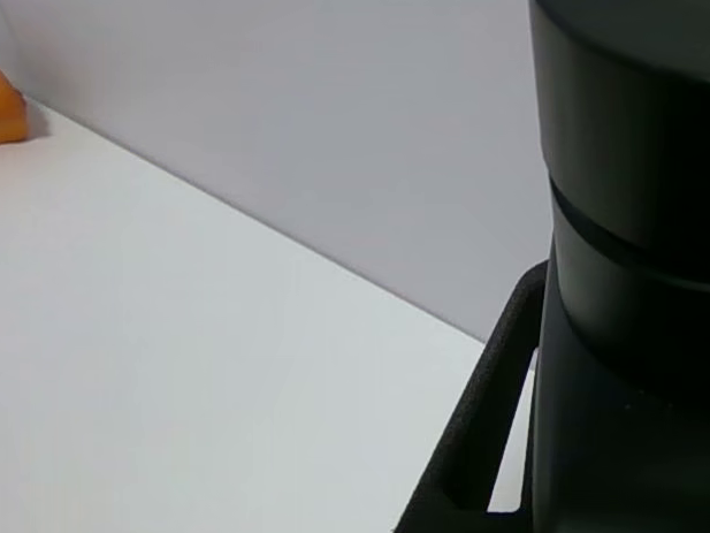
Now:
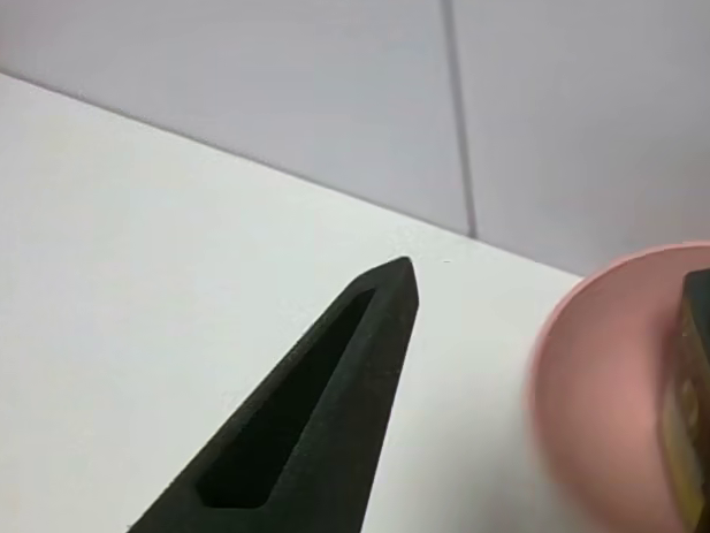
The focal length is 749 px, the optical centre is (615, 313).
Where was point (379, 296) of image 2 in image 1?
on the gripper
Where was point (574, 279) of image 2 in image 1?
hidden
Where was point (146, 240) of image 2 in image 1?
[185, 334]
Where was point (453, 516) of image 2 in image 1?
out of view
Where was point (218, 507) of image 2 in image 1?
on the gripper
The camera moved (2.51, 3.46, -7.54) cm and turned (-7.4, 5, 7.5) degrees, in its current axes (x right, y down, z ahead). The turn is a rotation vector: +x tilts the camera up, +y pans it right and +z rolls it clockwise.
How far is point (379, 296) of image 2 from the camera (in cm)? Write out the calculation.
In image 1: it moves with the camera, so can't triangulate
Depth by eye ≈ 10.7 cm
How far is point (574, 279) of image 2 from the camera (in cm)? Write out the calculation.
In image 1: hidden, so can't triangulate
Depth by eye ≈ 40.6 cm
